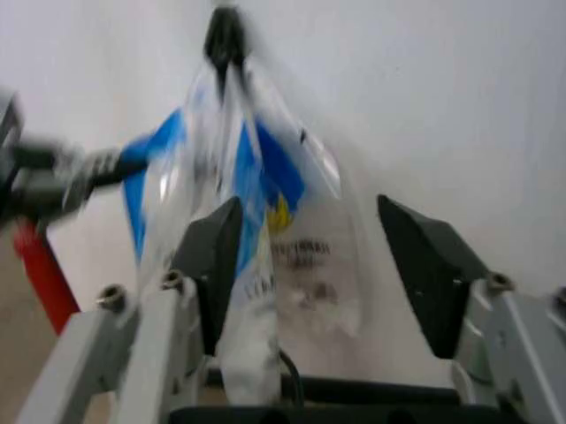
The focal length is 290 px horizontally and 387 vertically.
the surface at (514,79) / the surface at (352,353) distance (m): 0.426
the surface at (272,113) depth (from camera) (m): 0.442
Euclidean the surface at (272,113)–the surface at (489,255) (m): 0.364
